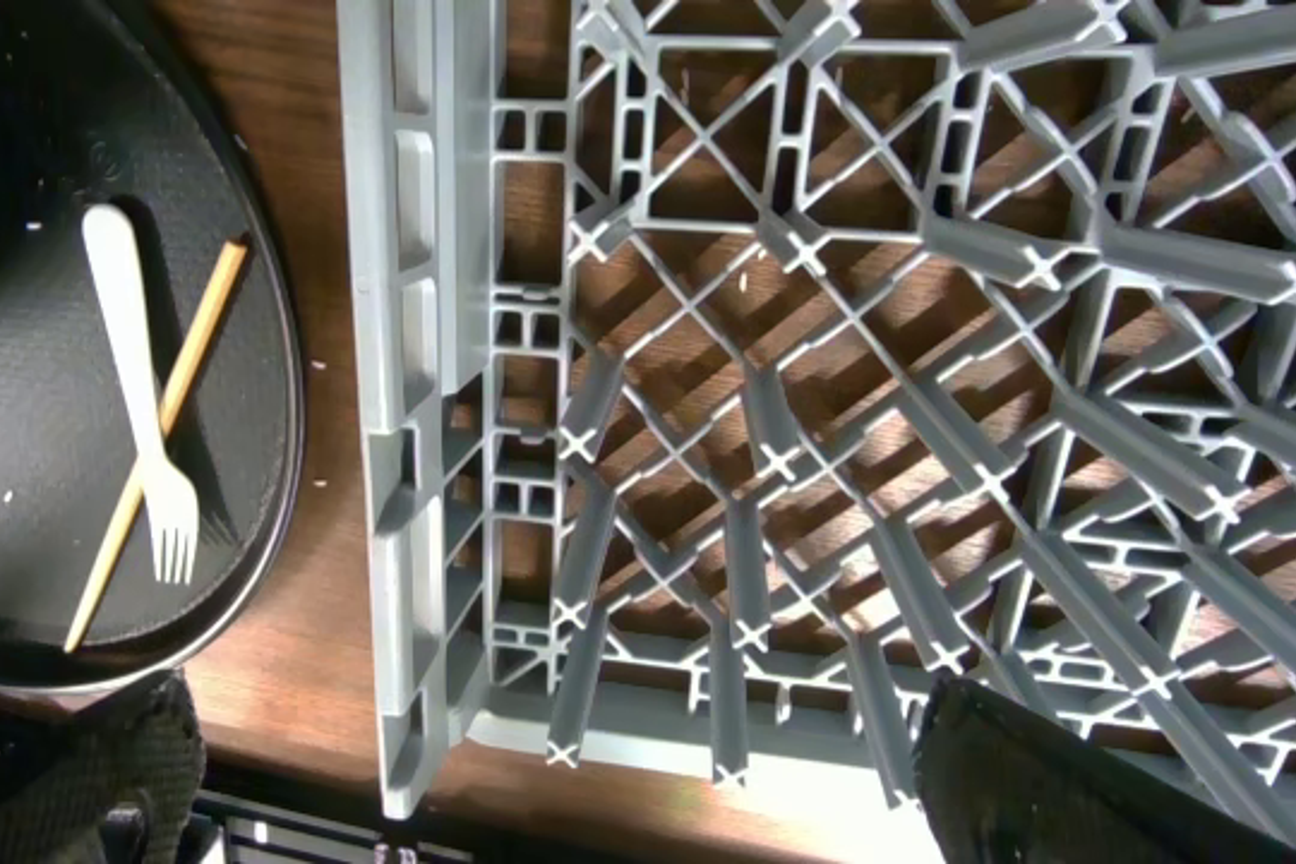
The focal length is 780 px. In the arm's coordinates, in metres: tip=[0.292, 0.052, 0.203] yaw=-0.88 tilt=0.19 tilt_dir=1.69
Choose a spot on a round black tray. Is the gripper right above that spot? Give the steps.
Round black tray: pixel (3, 111)
Where the gripper would land: (651, 345)
Error right in the picture ~ -0.257 m
Error up in the picture ~ 0.084 m
Picture right, in the arm's axes = (cos(yaw), sin(yaw)) = (cos(-0.88), sin(-0.88)) = (0.637, -0.771)
Picture up, in the arm's axes = (-sin(yaw), cos(yaw)) = (0.771, 0.637)
Move = error right * picture right + error up * picture up = -0.257 * (0.637, -0.771) + 0.084 * (0.771, 0.637) = (-0.099, 0.252) m
Target = tip + move = (0.292, 0.052) + (-0.099, 0.252) = (0.193, 0.304) m
Distance to move = sqrt((-0.099)**2 + 0.252**2) = 0.271 m
Lined up (within 0.02 m)? 0.271 >= 0.02, so no
